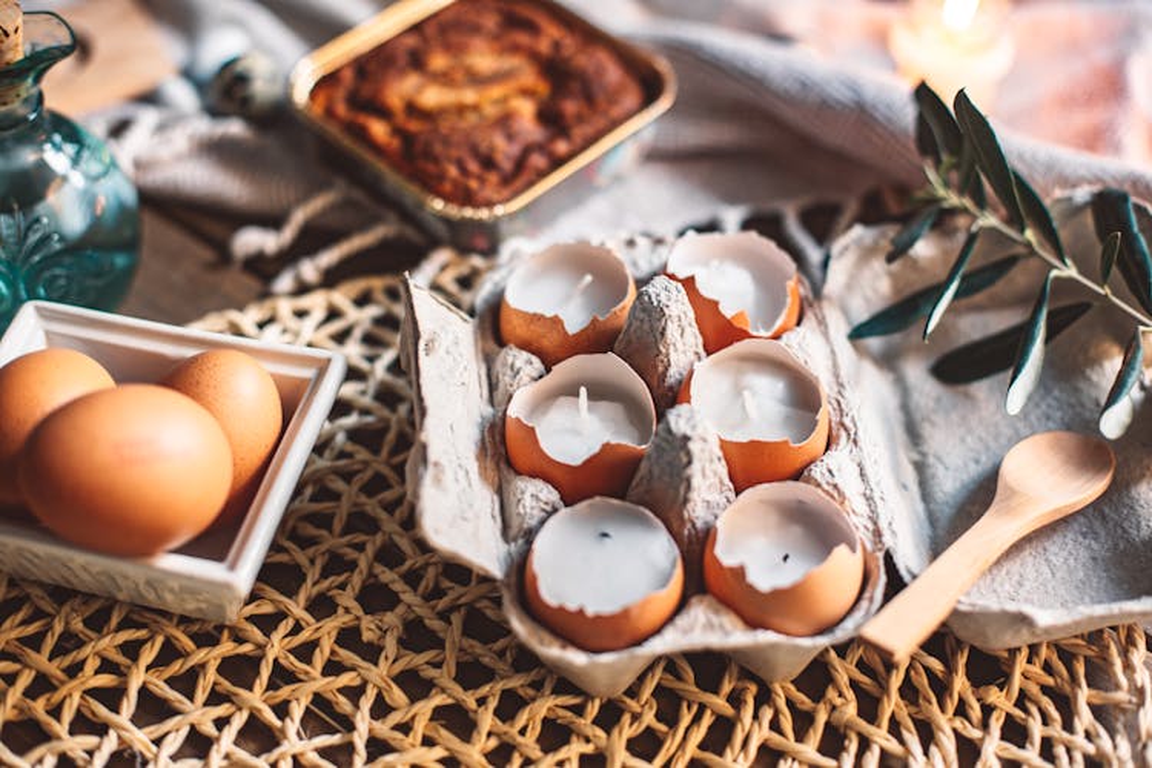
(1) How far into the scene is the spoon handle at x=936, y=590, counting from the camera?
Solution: 483 mm
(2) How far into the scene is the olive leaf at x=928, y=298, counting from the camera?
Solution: 565 mm
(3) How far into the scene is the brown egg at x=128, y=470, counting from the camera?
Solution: 457 mm
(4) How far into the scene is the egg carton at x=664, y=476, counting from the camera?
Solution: 484 mm
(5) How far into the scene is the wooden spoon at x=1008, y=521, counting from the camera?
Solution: 511 mm
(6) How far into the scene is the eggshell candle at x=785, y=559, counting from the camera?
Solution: 480 mm
